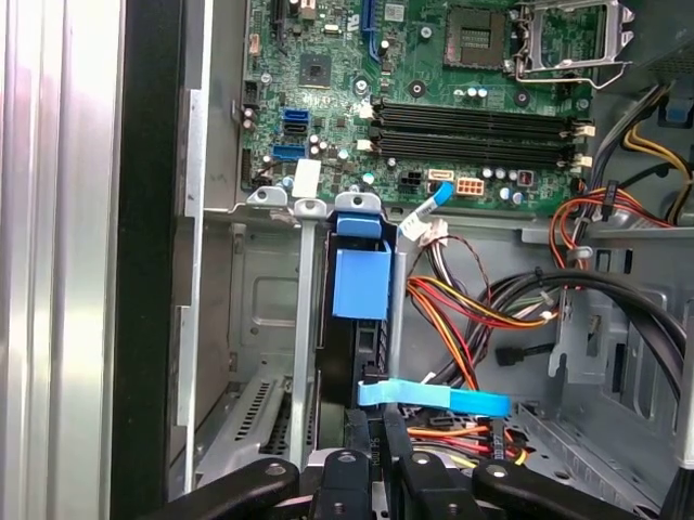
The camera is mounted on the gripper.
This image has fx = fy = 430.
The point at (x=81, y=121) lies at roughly 32 centimeters from the camera.
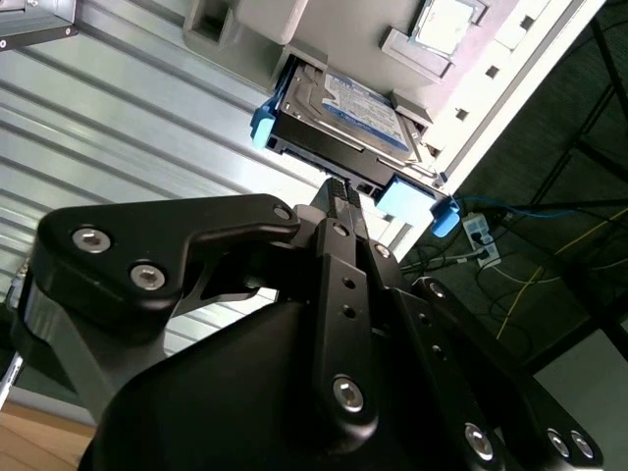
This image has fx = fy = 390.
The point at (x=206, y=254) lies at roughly 9 centimeters from the camera.
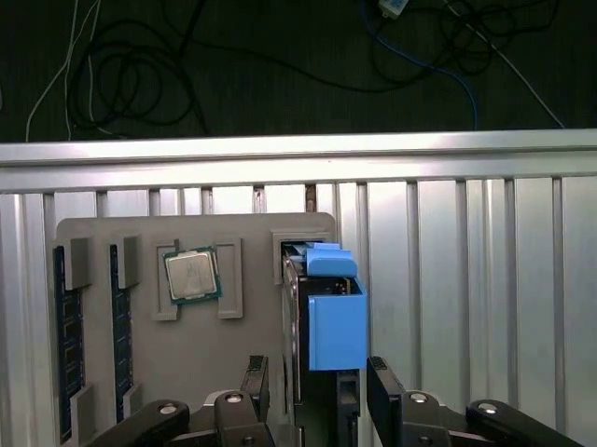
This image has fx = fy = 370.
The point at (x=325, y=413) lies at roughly 13 centimeters from the camera.
